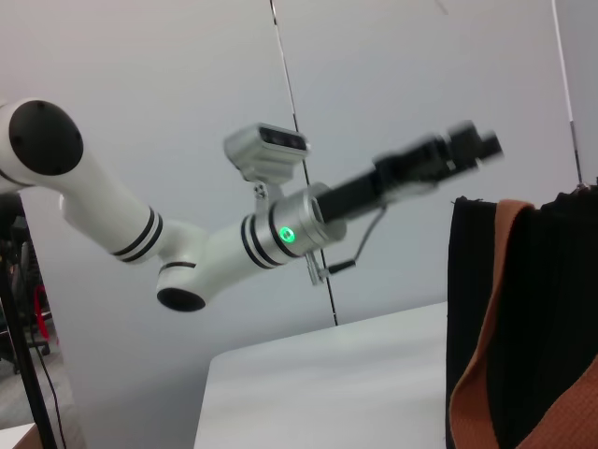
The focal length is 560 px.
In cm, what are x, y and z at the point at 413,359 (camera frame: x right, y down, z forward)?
(12.2, 15.1, 64.3)

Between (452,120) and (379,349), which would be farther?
(452,120)

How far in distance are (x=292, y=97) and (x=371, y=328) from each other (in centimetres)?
34.7

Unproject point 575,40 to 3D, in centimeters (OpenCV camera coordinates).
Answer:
(39.0, -26.8, 82.6)

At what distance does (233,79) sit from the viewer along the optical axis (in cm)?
80.6

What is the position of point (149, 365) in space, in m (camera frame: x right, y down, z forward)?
(-0.229, 0.204, 0.835)

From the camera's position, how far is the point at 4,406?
7.436 ft

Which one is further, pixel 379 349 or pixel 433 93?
pixel 433 93

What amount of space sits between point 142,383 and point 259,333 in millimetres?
184

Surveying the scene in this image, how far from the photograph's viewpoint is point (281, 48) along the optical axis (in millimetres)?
808

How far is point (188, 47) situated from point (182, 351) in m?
0.437

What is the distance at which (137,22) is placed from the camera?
0.786m

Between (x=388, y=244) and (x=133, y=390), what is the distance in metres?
0.433

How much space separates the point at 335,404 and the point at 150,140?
0.455 meters

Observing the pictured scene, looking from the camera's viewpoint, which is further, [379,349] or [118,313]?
[118,313]

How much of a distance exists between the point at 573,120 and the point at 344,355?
0.502m

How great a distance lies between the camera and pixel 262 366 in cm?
72.4

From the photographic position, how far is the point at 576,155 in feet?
2.833

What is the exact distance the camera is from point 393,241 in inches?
33.50

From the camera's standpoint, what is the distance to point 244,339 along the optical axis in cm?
84.4

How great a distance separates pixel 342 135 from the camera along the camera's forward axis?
829 mm
